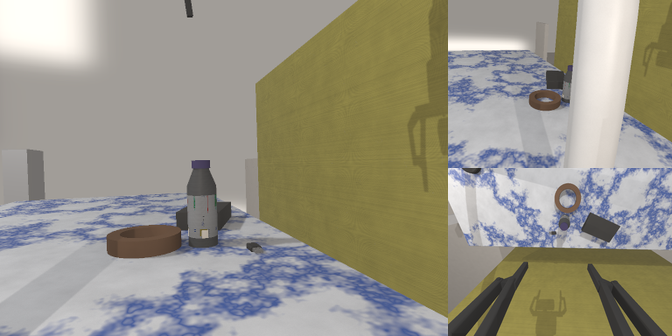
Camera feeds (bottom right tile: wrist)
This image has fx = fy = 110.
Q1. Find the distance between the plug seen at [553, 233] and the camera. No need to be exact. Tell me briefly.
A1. Roughly 0.54 meters.

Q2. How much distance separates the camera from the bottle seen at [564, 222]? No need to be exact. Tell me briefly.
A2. Maybe 0.39 meters.

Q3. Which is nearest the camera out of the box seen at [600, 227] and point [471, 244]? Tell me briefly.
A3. The box seen at [600, 227], I think.

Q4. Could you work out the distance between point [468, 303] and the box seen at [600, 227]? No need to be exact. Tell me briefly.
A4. Close to 0.80 meters.

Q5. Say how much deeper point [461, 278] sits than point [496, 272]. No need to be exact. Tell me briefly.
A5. The gap is 1.16 meters.

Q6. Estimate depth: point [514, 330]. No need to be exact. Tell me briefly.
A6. Roughly 0.47 meters from the viewpoint.

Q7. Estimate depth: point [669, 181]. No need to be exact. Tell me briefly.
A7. 0.42 meters from the camera.

